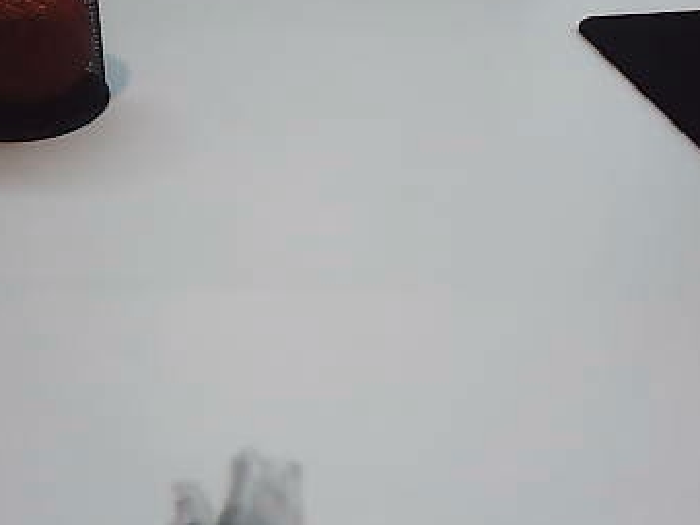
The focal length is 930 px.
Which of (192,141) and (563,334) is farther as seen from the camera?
(192,141)

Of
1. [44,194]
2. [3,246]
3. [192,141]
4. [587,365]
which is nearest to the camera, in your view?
[587,365]

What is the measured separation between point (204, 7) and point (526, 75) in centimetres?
21.7

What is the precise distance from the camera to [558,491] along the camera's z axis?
0.952 ft

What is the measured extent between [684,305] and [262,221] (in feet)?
0.558

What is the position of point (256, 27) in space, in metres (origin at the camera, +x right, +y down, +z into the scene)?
(-0.058, -0.146, 0.572)

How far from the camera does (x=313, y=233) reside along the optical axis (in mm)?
393

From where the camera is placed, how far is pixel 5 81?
1.421 feet

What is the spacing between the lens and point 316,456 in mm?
297

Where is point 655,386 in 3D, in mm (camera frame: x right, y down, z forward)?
(103, 41, 328)

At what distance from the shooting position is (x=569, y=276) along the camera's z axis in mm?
376

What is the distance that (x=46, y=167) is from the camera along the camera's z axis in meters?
0.430

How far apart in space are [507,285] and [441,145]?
11.2 centimetres

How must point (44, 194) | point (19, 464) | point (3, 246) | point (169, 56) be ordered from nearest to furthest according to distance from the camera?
point (19, 464) < point (3, 246) < point (44, 194) < point (169, 56)

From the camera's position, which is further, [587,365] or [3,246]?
[3,246]

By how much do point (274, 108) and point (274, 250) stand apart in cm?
12.8

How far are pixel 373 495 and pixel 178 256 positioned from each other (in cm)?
13.8

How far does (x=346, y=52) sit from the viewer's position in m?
0.546

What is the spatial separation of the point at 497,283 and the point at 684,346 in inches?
2.75

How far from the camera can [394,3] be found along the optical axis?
61.4 centimetres

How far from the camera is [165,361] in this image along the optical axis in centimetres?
32.7

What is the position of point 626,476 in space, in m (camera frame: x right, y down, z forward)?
(0.083, 0.064, 0.297)
